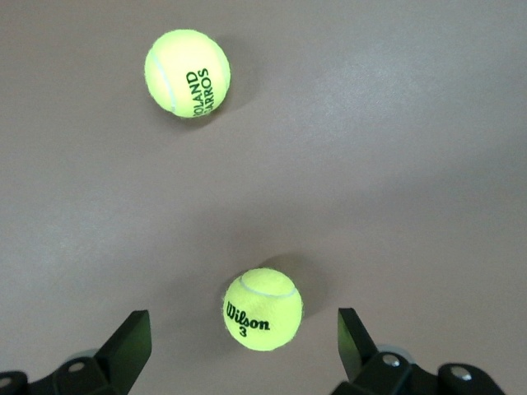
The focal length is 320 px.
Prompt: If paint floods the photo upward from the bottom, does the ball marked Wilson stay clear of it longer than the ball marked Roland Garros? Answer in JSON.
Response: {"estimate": "no"}

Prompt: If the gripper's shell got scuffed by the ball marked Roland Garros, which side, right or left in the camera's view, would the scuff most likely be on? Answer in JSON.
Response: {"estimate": "left"}

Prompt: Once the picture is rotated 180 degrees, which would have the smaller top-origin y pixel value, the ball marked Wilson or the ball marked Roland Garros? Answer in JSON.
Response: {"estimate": "the ball marked Wilson"}

